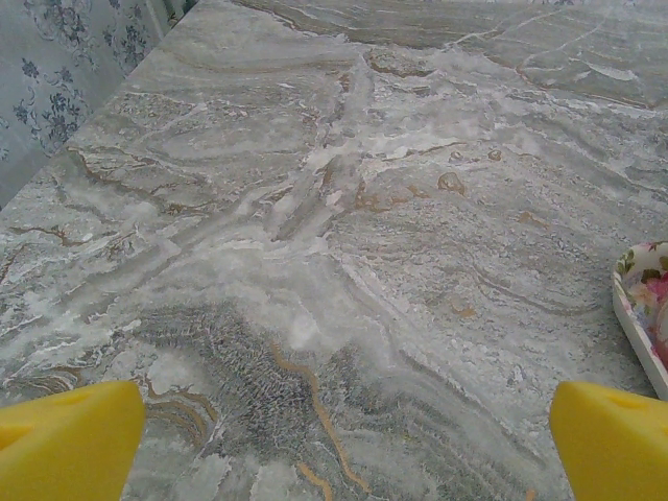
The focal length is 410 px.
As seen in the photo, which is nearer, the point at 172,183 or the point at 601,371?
the point at 601,371

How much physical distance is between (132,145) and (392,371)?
205mm

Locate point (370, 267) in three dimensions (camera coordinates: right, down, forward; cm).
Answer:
(1.4, 0.7, 18.2)

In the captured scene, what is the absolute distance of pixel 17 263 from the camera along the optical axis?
0.641 feet

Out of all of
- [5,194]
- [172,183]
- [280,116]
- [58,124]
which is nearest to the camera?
[172,183]

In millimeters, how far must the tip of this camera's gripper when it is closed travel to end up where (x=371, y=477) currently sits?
55

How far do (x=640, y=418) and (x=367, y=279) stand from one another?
11.6 cm

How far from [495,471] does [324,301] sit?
87 millimetres

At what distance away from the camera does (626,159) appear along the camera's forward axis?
8.46 inches

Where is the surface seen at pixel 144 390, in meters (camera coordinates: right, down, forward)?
(-0.074, 0.053, 0.154)

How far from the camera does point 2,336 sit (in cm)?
17.2

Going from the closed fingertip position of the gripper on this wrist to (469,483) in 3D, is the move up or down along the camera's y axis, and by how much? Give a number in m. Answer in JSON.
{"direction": "down", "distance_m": 0.039}

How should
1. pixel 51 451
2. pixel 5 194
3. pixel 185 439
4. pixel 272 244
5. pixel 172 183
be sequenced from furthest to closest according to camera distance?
pixel 5 194
pixel 172 183
pixel 272 244
pixel 185 439
pixel 51 451

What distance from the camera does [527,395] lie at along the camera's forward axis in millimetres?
145

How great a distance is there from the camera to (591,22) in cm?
30.8

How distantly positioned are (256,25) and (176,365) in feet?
0.955

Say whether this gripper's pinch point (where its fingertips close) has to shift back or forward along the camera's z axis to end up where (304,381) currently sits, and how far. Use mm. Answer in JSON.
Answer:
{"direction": "forward", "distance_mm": 60}

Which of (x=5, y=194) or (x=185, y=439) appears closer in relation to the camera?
(x=185, y=439)

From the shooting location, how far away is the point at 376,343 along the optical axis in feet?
0.525

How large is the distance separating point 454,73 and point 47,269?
10.42 inches

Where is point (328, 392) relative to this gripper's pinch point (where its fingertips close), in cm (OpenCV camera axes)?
(-0.5, 1.7, 5.7)

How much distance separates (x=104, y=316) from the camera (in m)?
0.175

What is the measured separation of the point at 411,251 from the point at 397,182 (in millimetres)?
45

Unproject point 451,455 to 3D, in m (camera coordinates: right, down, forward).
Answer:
(0.037, 0.068, 0.134)

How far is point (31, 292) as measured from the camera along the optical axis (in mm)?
184

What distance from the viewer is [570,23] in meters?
0.309

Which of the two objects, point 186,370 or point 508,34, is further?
point 508,34
